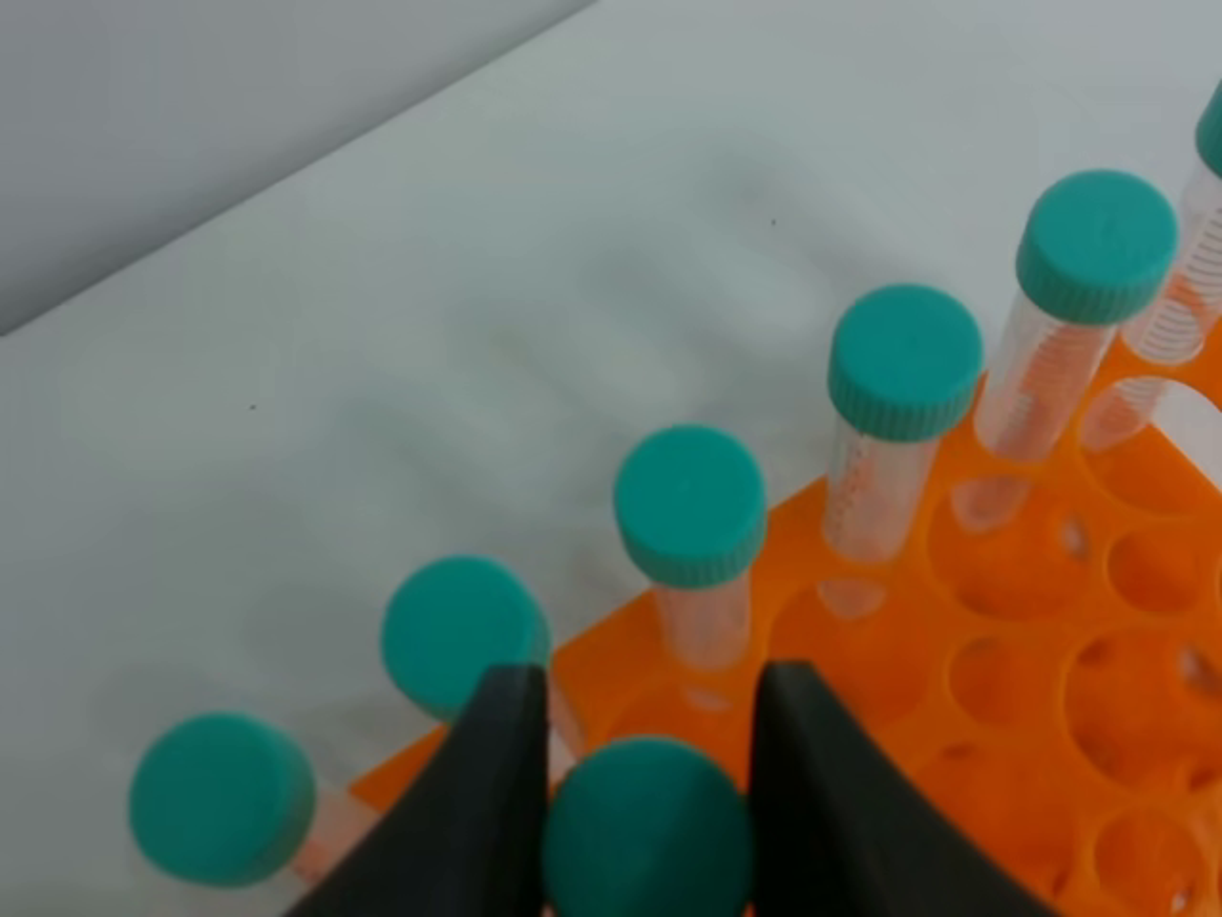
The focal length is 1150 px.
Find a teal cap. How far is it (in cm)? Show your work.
Position in the image: (222, 788)
Edge pixels: (136, 771), (308, 829)
Apparent span = sqrt((308 - 136)**2 + (829 - 771)**2) = 182 px
Physical span ~ 2.2 cm
Depth = focal length * physical span / apparent span = 1150 * 2.2 / 182 = 13.9 cm
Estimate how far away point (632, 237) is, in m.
0.348
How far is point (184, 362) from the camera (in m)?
0.338
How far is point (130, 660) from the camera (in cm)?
29.9
